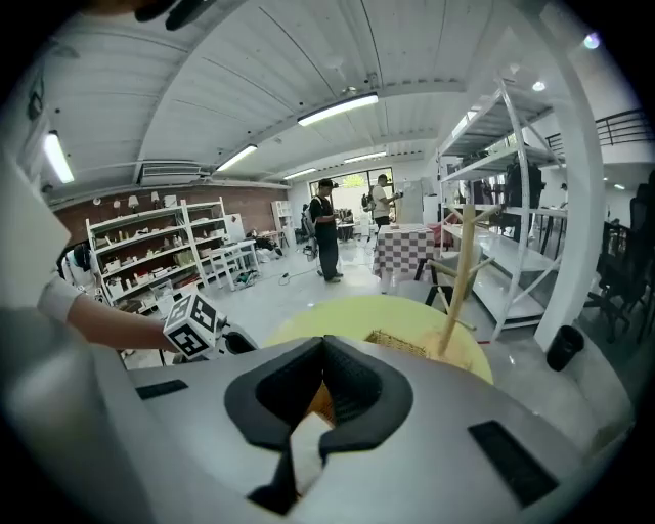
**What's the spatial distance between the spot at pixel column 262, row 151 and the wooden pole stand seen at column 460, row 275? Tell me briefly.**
Approximately 4.37 m.

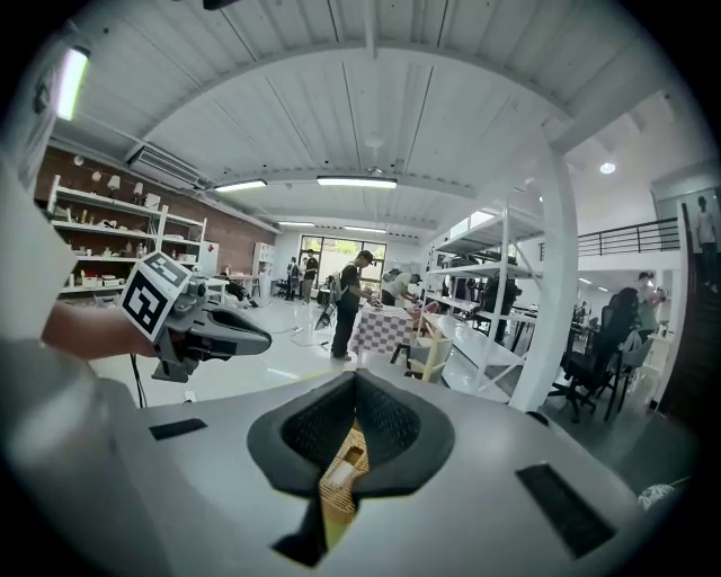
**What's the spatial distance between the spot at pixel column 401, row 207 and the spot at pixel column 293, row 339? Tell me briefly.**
Approximately 3.60 m.

